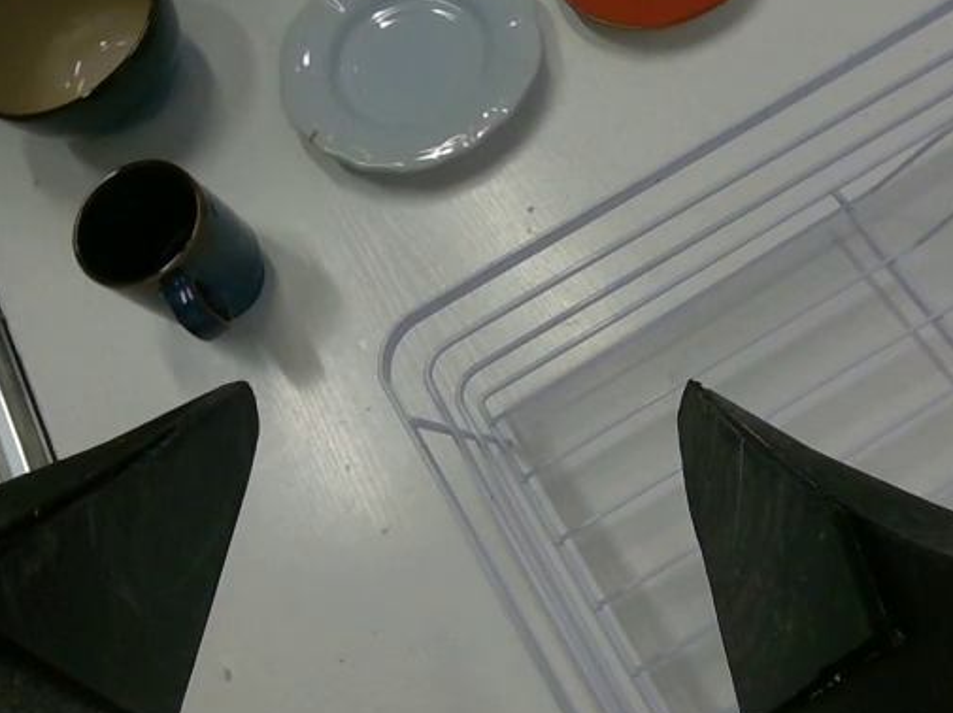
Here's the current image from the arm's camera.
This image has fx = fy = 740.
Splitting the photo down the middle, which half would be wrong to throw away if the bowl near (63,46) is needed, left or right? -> left
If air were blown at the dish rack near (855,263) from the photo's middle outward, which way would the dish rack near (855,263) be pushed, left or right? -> right
